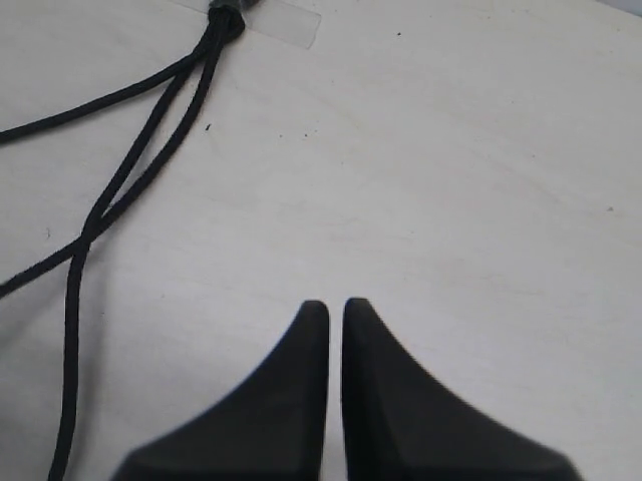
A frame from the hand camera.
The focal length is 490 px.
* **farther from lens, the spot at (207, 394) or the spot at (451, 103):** The spot at (451, 103)
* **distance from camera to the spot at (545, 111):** 33.9 cm
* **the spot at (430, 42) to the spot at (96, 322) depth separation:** 8.0 cm
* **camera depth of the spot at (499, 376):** 27.7 cm
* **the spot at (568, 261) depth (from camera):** 30.3 cm
